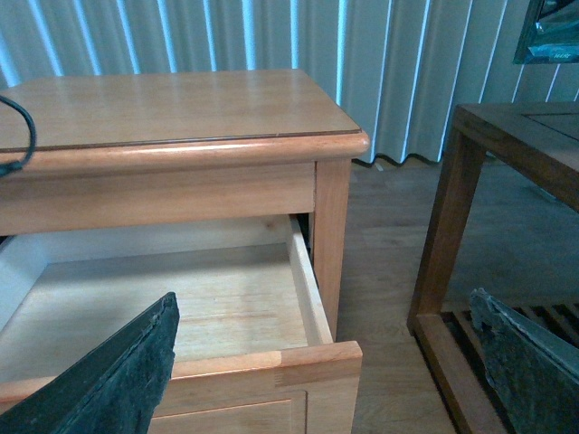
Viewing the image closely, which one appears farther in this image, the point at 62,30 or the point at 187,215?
the point at 62,30

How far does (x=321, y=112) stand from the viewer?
0.419 m

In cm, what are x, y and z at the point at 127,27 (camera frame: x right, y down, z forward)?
(-53.0, -63.2, 116.0)

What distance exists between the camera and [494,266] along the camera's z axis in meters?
0.991

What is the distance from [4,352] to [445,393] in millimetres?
639

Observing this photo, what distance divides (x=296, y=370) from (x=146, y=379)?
0.183 metres

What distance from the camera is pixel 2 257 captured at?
405 mm

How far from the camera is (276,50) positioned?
1.287m

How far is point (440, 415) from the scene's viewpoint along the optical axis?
2.055ft

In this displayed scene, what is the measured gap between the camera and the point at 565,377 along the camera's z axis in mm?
69

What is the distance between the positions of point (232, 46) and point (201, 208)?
107.6cm

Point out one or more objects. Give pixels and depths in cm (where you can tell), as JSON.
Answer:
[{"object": "black cable", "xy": [33, 131]}, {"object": "dark slatted wooden table", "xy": [507, 136], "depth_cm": 43.3}]

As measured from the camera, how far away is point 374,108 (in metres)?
1.442

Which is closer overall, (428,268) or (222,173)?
(222,173)

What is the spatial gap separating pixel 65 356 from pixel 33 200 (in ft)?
0.545

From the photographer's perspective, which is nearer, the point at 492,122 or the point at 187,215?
the point at 187,215

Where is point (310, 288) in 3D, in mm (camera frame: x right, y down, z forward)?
(20, 66, 354)

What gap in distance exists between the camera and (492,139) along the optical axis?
0.461 metres
